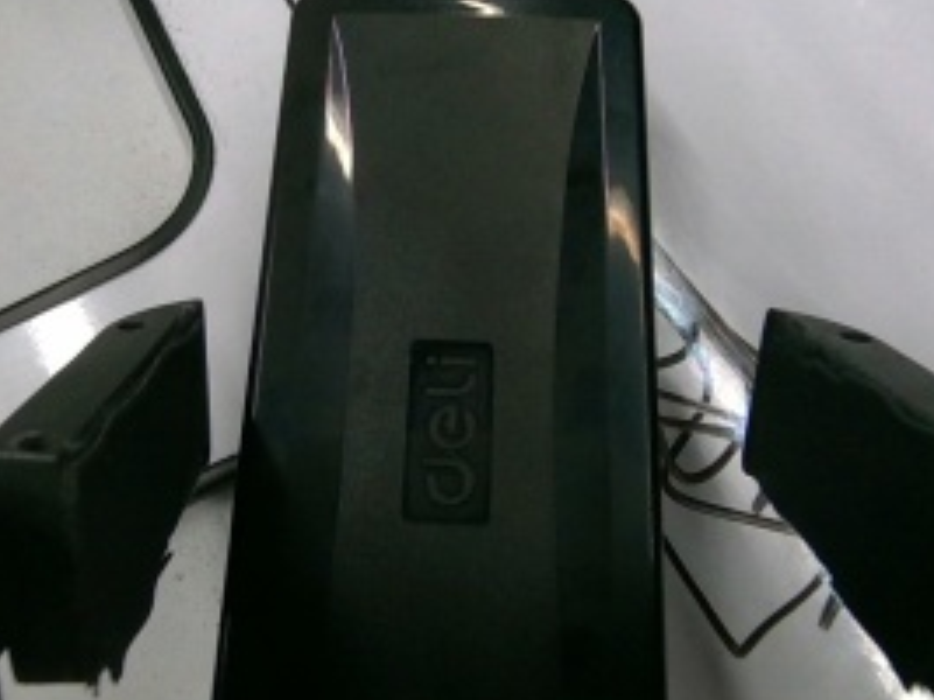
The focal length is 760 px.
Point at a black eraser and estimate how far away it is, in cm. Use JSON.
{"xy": [456, 306], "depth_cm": 9.3}
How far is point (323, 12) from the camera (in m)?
0.106
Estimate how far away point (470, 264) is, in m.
0.095
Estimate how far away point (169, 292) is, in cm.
12.6
